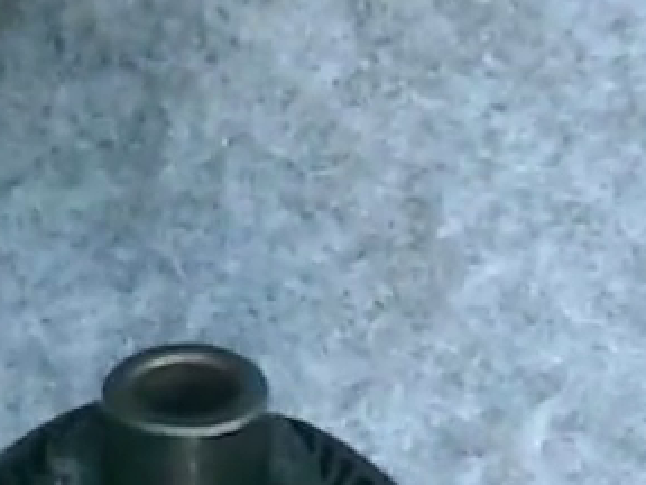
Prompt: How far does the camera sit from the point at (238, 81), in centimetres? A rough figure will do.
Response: 12 cm

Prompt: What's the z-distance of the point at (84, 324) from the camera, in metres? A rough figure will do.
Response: 0.13 m

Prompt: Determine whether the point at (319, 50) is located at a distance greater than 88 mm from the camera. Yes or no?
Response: yes

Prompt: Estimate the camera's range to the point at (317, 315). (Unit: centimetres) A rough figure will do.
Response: 13 cm

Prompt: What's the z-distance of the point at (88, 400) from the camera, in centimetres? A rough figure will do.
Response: 13 cm

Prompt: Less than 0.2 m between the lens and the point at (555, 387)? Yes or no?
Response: yes

